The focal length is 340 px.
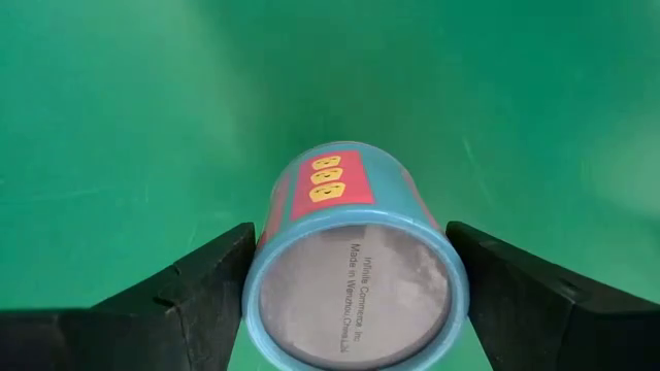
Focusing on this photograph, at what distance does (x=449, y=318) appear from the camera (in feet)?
0.30

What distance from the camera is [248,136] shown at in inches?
7.23

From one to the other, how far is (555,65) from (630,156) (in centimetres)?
7.1

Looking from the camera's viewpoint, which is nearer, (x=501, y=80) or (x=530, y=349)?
(x=530, y=349)

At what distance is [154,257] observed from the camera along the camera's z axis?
187 mm

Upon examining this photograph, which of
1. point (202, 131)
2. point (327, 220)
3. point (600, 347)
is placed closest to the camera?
point (600, 347)

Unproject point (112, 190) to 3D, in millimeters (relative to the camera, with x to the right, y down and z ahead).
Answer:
(-118, 3, 183)

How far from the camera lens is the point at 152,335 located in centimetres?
5.3

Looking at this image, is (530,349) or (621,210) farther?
(621,210)

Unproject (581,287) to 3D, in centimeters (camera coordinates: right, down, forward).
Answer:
(5.0, 2.0, 6.6)

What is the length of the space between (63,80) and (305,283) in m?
0.18

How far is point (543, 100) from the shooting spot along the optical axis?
7.43 inches

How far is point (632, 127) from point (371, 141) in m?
0.15

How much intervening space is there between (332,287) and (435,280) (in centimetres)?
2.7

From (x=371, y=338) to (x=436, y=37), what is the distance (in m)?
0.16

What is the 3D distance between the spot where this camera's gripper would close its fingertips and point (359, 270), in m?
0.02

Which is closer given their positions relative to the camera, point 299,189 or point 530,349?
point 530,349

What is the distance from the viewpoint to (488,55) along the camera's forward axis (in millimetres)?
184

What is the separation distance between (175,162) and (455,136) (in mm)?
155

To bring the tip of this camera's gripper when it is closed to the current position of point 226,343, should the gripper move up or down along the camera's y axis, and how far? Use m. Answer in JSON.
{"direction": "down", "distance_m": 0.021}

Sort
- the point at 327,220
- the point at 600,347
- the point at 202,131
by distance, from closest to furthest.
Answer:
the point at 600,347
the point at 327,220
the point at 202,131

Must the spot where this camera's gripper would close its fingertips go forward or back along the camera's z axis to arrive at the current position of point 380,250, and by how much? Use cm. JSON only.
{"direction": "back", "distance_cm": 2.3}

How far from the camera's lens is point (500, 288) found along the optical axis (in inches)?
3.15

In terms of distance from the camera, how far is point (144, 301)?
0.198ft

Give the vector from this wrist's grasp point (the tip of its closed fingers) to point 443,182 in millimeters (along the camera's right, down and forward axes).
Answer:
(55, -20, 82)

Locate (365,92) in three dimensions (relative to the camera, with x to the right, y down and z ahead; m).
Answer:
(0.021, -0.051, 0.184)

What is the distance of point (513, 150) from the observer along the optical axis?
19.1cm
